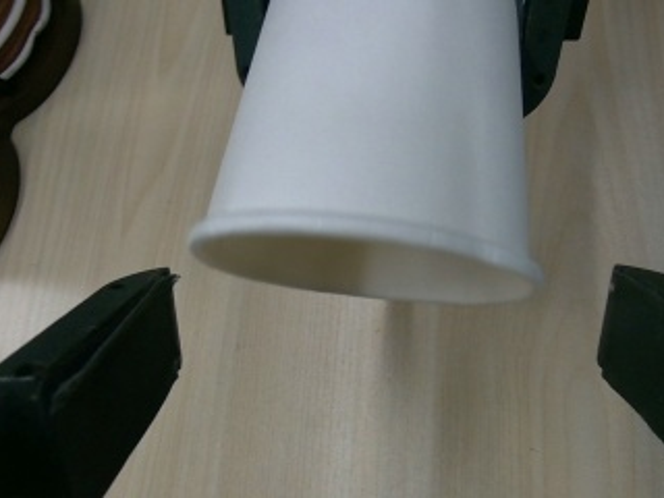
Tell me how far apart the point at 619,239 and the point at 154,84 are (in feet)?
0.73

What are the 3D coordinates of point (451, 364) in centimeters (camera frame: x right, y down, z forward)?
(4.2, 4.0, 15.4)

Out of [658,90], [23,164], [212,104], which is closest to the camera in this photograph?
[658,90]

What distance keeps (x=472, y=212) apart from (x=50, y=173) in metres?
0.25

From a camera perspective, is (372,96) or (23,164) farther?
(23,164)

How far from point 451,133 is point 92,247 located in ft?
0.67

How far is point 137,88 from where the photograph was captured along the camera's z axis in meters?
0.24

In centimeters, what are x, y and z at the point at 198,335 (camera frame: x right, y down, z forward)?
(-5.6, 3.6, 19.1)

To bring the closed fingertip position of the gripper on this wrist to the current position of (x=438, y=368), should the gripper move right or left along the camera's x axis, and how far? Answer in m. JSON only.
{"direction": "right", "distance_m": 0.022}

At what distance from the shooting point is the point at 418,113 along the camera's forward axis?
0.07m

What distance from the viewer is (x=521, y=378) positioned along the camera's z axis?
5.73 inches

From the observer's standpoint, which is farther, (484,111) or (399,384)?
(399,384)

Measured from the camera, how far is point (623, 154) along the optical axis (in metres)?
0.15

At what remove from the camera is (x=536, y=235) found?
15.5cm

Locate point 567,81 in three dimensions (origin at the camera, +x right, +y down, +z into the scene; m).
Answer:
(0.088, -0.063, 0.163)

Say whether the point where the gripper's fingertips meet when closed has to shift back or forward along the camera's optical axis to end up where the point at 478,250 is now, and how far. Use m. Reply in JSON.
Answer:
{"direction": "back", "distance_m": 0.040}

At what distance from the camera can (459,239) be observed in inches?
2.77

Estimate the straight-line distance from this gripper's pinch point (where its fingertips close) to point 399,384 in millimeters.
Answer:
63

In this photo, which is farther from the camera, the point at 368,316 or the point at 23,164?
the point at 23,164

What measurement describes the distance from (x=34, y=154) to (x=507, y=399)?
26.8 centimetres

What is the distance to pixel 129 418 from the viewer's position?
0.07 metres

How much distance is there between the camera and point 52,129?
9.99 inches

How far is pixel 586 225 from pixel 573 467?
0.08 m

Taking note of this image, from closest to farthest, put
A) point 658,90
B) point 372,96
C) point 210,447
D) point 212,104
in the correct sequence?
point 372,96 < point 658,90 < point 210,447 < point 212,104

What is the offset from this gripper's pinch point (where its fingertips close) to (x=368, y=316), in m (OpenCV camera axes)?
(-0.002, 0.019, 0.056)

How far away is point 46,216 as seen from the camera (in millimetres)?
239

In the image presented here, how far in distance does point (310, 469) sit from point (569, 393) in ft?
0.30
